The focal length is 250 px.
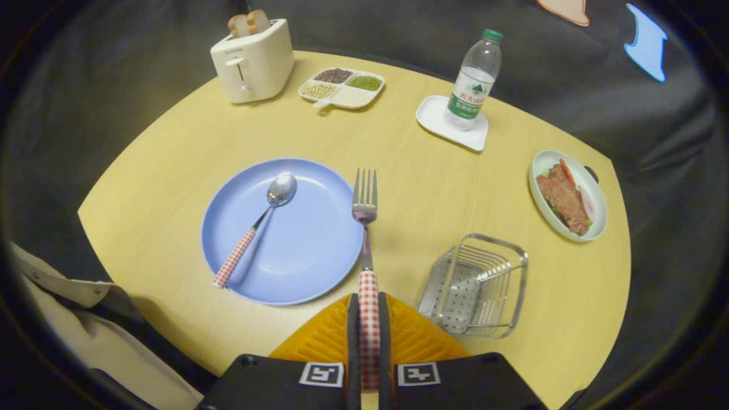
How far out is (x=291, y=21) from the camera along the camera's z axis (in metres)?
0.55

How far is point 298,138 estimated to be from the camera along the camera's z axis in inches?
15.62

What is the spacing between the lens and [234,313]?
0.821 ft

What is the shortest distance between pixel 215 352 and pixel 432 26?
0.84 m

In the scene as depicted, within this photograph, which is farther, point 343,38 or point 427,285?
point 343,38

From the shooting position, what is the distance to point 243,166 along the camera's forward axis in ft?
1.19

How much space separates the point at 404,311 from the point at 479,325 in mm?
202

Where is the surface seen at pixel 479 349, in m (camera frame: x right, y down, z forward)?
(0.139, 0.208, 0.232)

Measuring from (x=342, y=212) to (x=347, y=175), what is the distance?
2.91 inches

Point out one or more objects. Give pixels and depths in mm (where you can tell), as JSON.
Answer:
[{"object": "blue plate", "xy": [307, 250], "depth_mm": 291}, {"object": "round yellow wooden table", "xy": [413, 167], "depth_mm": 373}, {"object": "wire cutlery holder", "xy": [477, 288]}, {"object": "divided snack tray", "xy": [342, 87], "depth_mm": 458}, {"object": "toaster", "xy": [252, 61], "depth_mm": 349}, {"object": "food plate", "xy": [568, 196], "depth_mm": 314}]

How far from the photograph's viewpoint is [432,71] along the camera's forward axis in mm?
572

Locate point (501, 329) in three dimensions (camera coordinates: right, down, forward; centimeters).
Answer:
(17.3, 18.4, 24.2)

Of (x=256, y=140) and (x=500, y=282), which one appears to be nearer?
(x=500, y=282)

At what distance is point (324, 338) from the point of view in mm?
93

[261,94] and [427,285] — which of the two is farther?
[261,94]

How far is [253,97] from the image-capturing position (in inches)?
16.82

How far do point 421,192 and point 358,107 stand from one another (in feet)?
0.74

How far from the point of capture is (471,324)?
25.1 cm
